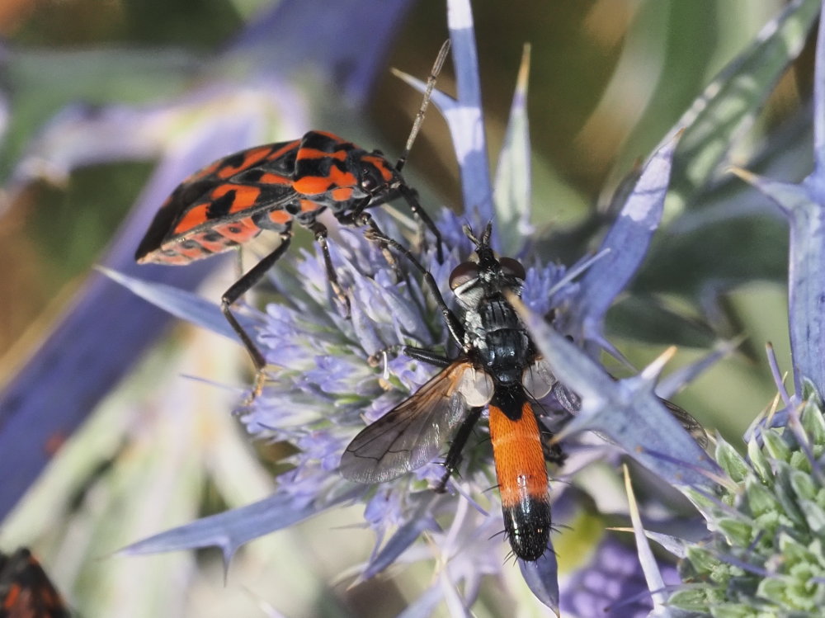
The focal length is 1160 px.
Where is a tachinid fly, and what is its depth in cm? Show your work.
Position in the image: (469, 393)
Endpoints: (471, 233), (513, 552)
Span in the image = sqrt((513 - 471)^2 + (552 - 233)^2) = 322 px
Physical span: about 1.1 cm
Distance = focal length * physical span / span in the image = 1160 * 1.1 / 322 = 4.0 cm
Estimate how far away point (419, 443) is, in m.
0.037
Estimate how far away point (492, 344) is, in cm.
3.8
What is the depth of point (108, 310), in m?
0.053
